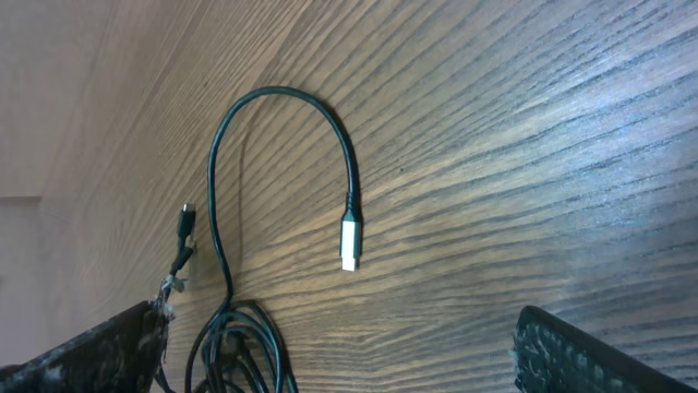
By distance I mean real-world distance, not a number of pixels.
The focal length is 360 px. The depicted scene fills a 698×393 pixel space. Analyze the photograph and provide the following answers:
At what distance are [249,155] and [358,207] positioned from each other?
0.360 feet

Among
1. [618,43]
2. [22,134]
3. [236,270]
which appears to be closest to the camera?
[618,43]

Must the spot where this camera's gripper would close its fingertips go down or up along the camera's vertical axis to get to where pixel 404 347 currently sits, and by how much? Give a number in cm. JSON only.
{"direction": "down", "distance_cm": 4.3}

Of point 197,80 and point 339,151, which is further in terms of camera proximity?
point 197,80

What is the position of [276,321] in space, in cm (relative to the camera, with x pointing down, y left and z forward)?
(8.9, 4.9, 24.9)

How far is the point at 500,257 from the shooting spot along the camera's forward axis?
0.15m

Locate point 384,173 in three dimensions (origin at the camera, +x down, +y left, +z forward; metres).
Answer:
(-0.011, -0.020, 0.182)

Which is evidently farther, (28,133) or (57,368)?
(28,133)

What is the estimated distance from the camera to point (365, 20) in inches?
7.32

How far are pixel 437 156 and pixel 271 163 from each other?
0.12m

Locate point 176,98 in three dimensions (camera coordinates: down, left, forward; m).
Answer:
(-0.092, 0.164, 0.339)

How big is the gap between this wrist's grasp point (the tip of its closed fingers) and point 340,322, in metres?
0.12

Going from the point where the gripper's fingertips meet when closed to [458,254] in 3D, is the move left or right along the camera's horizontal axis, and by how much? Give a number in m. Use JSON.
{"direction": "right", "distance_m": 0.050}

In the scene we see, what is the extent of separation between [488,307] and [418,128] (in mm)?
86

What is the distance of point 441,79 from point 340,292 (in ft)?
0.42

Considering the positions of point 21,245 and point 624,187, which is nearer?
point 624,187

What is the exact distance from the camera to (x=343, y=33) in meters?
0.20

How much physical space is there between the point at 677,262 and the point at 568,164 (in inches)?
1.71

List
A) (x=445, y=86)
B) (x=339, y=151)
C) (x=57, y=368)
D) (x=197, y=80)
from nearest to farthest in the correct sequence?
(x=57, y=368) → (x=445, y=86) → (x=339, y=151) → (x=197, y=80)

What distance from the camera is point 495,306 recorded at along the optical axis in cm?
14.8

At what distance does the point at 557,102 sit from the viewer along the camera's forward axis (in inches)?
5.09

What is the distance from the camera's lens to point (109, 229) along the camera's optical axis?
50.2 centimetres

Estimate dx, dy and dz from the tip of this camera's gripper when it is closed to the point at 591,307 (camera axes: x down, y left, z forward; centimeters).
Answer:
(0.5, -8.8, 3.1)

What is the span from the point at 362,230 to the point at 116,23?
1.515 feet

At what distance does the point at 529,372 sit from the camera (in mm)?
90

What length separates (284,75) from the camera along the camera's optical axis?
23.1 cm

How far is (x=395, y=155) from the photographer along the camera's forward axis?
17.7 centimetres
